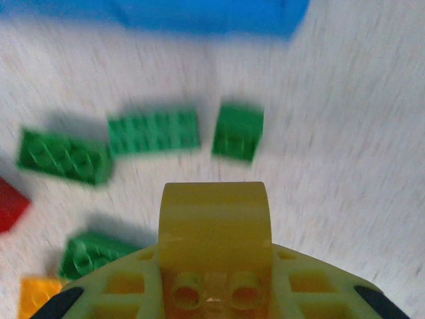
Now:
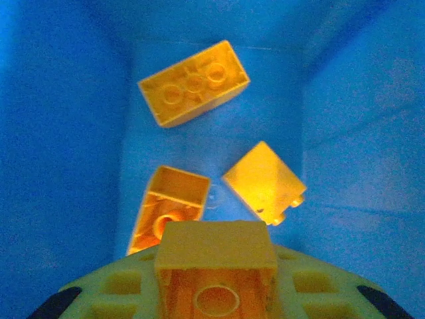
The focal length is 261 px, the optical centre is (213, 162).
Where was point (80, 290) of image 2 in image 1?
on the gripper
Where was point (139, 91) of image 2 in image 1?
out of view
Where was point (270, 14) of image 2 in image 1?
out of view
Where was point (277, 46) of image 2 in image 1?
out of view
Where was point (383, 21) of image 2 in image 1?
out of view
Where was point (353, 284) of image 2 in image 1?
on the gripper
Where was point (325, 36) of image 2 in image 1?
out of view
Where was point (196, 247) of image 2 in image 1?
moved
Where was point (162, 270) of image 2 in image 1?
on the gripper
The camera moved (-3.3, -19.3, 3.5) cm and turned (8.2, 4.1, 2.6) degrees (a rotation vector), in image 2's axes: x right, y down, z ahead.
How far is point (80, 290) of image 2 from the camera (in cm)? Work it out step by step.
Same point in image 1: it moves with the camera, so can't triangulate
Depth by eye ≈ 6.2 cm
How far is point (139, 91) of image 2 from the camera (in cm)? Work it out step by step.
Same point in image 1: out of view, so can't triangulate
Depth by eye ≈ 18.2 cm
